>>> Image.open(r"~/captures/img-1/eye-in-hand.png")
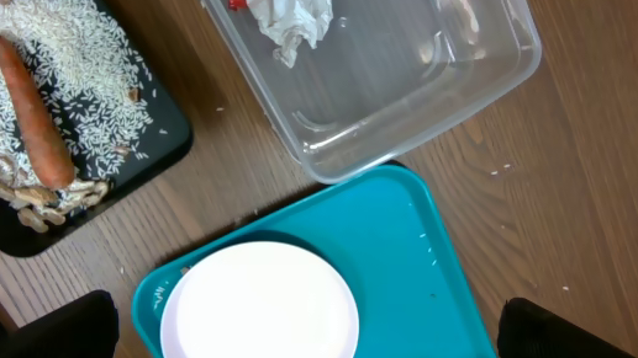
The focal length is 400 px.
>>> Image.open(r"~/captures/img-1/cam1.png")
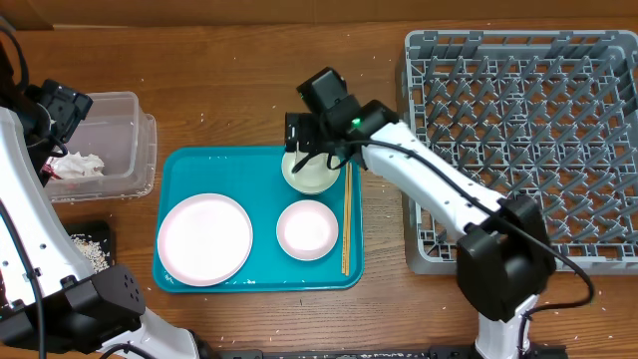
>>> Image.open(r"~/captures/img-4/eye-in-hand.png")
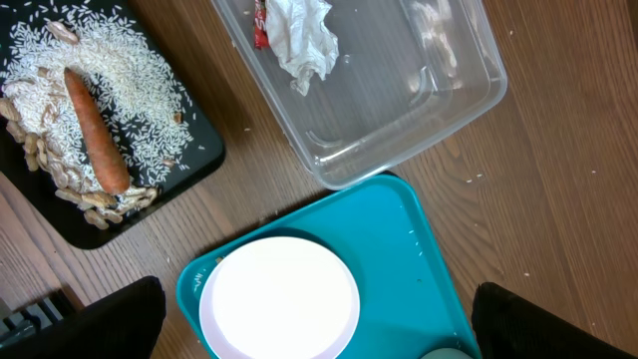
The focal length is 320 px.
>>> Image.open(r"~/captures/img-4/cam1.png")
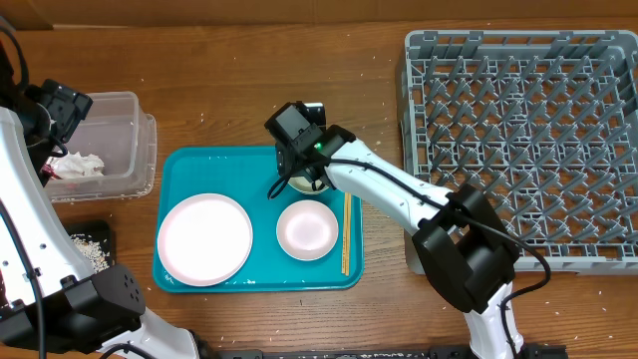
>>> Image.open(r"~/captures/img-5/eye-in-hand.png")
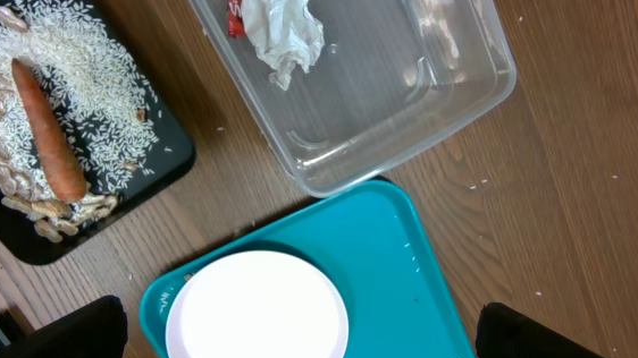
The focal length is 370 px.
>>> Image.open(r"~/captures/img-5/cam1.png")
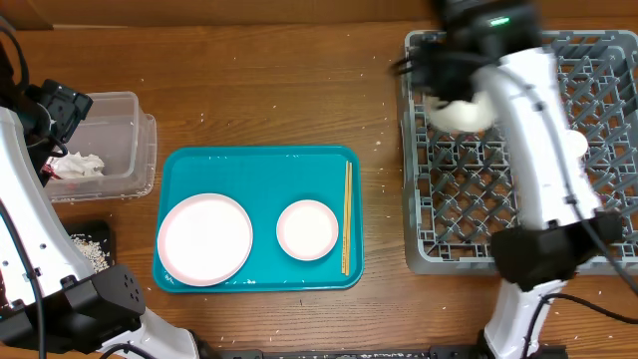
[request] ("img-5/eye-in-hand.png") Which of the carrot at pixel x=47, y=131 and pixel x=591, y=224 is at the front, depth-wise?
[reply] carrot at pixel x=47, y=131
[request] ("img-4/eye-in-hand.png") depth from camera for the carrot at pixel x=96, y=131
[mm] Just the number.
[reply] 316
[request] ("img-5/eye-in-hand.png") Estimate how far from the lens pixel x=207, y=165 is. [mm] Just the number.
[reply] 354
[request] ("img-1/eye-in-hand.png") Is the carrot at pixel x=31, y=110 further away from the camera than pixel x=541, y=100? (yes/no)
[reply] no
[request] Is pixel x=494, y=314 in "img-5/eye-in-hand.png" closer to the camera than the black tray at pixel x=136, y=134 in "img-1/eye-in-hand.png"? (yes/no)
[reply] yes
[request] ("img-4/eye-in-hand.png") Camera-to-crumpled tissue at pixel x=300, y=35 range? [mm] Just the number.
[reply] 297
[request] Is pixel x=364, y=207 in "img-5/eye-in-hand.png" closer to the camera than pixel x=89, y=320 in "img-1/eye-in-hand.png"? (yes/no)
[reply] no
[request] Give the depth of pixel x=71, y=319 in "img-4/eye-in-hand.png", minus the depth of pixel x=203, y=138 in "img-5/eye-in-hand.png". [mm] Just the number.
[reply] -283
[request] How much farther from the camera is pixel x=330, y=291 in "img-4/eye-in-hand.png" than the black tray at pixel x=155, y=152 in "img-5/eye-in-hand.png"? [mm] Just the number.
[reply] 59
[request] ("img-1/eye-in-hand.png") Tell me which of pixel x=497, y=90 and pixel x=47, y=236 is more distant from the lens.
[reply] pixel x=47, y=236
